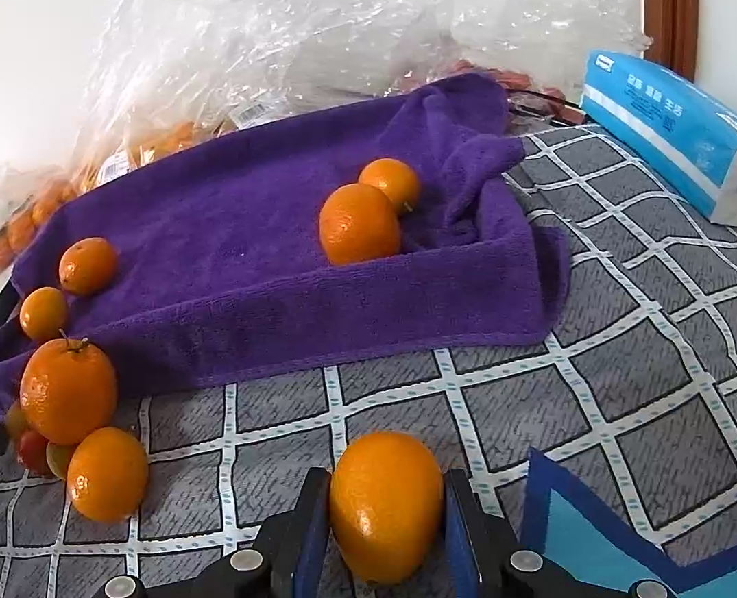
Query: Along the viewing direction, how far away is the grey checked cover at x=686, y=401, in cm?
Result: 10.9 cm
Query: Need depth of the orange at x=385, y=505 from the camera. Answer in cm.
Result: 9.2 cm
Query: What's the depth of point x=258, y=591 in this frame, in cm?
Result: 6.4 cm
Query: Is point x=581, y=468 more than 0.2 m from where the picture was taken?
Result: No
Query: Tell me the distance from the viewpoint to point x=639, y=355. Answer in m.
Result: 0.128 m
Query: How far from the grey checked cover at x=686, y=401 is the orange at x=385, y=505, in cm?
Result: 10.6 cm
